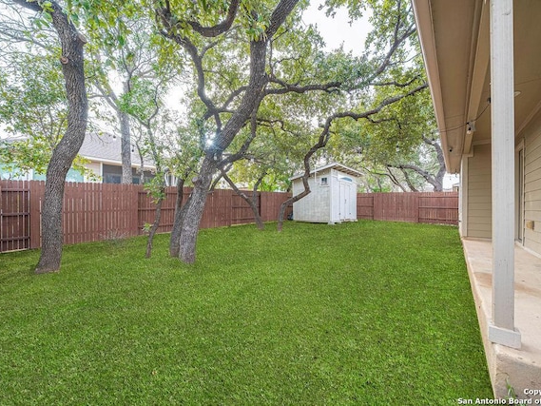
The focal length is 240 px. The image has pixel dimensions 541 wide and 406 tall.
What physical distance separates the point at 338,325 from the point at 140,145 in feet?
19.7

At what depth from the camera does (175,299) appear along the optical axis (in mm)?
2700

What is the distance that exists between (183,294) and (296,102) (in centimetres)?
629

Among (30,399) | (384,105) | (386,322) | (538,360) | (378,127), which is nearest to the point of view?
(538,360)

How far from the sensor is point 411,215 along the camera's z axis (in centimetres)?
1140

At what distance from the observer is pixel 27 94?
231 inches

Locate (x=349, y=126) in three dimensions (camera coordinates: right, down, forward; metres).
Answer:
(3.44, -3.27, 10.14)

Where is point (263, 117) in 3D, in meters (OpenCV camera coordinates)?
(-0.18, -2.69, 7.53)

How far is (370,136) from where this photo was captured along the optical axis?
27.4 ft

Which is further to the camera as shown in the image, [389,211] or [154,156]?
[389,211]

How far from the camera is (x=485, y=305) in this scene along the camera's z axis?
5.51ft

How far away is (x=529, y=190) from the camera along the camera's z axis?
3.63 metres

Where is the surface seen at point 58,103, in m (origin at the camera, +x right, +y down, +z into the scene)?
(-5.38, -2.55, 6.41)

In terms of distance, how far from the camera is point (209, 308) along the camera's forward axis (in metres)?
2.48

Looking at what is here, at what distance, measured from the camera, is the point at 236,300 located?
2.63 meters

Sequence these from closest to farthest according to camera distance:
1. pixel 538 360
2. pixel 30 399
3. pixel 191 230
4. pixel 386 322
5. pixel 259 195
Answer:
pixel 538 360, pixel 30 399, pixel 386 322, pixel 191 230, pixel 259 195

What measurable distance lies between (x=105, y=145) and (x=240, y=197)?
7.54 m

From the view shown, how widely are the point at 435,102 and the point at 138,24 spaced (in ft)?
29.9

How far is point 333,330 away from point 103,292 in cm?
266

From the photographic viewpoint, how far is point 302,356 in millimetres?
1671

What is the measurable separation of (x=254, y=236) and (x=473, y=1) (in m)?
6.30

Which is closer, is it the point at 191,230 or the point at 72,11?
the point at 72,11

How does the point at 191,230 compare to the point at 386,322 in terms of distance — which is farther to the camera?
the point at 191,230
